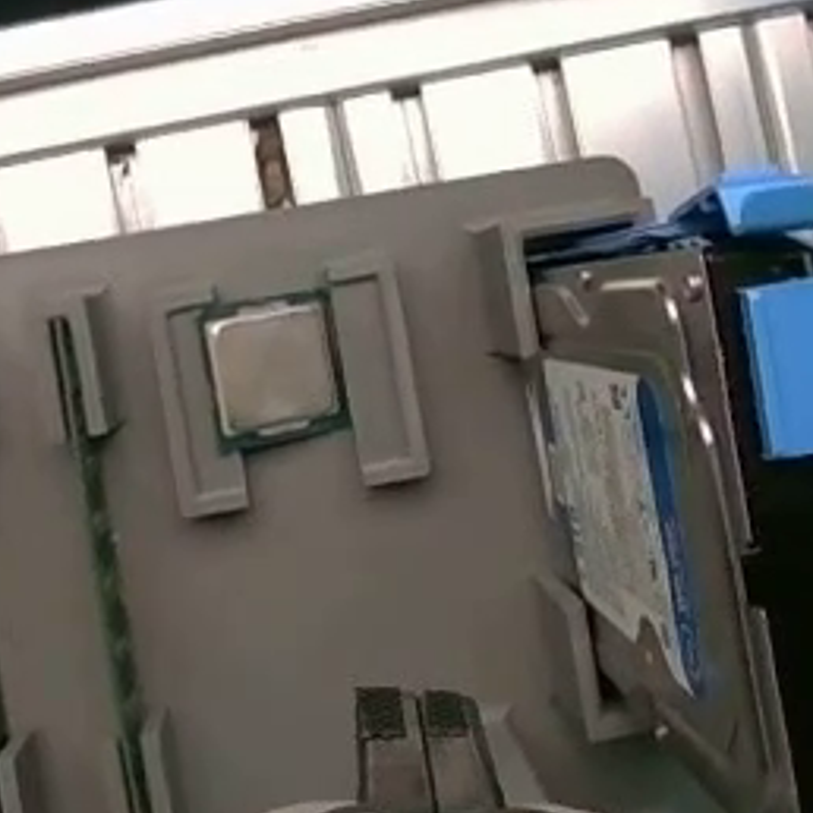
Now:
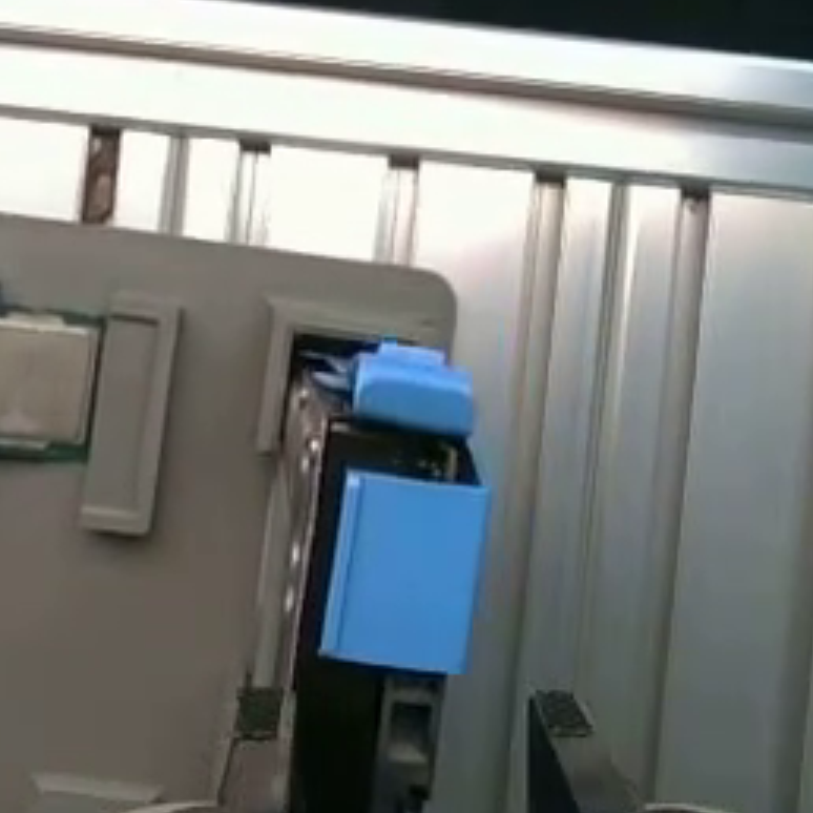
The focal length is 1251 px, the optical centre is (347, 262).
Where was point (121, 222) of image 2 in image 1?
[304, 198]
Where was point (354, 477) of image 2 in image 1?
[751, 292]
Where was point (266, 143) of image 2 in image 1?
[414, 85]
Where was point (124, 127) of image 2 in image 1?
[278, 111]
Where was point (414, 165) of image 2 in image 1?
[555, 65]
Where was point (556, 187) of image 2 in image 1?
[690, 45]
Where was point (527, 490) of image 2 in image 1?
hidden
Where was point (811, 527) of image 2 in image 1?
out of view
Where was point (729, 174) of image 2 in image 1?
out of view
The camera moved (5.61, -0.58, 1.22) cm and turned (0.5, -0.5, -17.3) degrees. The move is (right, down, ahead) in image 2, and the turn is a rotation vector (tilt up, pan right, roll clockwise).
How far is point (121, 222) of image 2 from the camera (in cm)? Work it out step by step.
Match in image 1: (304, 198)
Lens distortion: small
With the camera's turn undone = (304, 198) rotated by (-0.5, 0.5, 17.3) degrees = (334, 201)
Shift in x = 334 − 121 = 213 px
Pixels from centre = 334 − 347 = -13 px
Depth = (focal length × move right − pixels from centre × move ahead) / shift = (1251 × 5.61 − (-13) × 1.22) / 213 = (7018.11 − (-15.86)) / 213 = 7033.97 / 213 = 33.0 cm
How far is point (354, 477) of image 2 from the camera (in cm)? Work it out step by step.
Match in image 1: (751, 292)
Lens distortion: small
With the camera's turn undone = (751, 292) rotated by (-0.5, 0.5, 17.3) degrees = (734, 424)
Shift in x = 734 − 354 = 380 px
Pixels from centre = 734 − 347 = 387 px
Depth = (focal length × move right − pixels from centre × move ahead) / shift = (1251 × 5.61 − 387 × 1.22) / 380 = (7018.11 − 472.14) / 380 = 6545.97 / 380 = 17.2 cm
